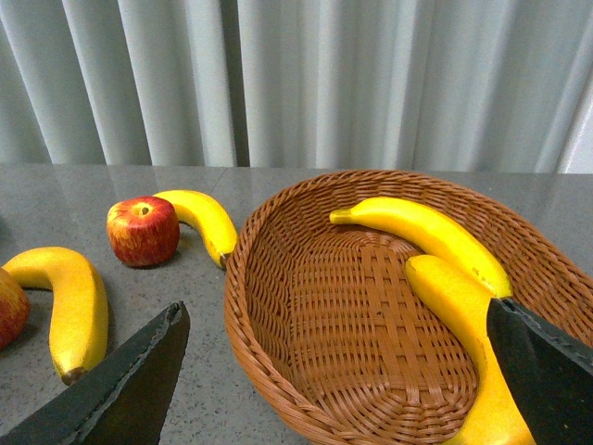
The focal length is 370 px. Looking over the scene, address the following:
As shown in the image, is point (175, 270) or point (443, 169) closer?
point (175, 270)

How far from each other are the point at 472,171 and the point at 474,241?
0.344 meters

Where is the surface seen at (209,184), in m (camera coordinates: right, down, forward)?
(-0.135, -0.065, 0.572)

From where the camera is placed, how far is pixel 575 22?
0.531 m

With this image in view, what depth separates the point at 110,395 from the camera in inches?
2.61

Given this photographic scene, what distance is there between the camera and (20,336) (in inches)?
11.89

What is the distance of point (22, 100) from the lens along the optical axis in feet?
2.040

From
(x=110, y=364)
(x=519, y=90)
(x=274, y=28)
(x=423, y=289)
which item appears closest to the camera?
(x=110, y=364)

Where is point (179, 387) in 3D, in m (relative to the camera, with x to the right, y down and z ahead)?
(-0.084, 0.114, 0.260)

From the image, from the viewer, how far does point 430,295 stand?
301mm

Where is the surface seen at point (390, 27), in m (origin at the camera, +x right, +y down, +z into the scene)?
(0.138, -0.296, 0.543)

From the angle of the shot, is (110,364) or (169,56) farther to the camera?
(169,56)

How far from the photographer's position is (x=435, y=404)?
0.239m

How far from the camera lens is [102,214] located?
1.592 feet

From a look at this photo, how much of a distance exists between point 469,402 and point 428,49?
507 millimetres

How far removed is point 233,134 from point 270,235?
32.5 cm

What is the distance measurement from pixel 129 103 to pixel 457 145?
56.5 cm

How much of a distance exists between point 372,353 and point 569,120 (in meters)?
0.570

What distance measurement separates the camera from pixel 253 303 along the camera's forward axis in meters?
0.268

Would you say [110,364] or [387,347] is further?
[387,347]

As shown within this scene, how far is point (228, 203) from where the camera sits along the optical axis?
51.4 centimetres

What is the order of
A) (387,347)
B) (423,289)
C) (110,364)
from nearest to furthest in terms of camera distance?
(110,364)
(387,347)
(423,289)

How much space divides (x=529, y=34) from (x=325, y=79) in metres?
0.309
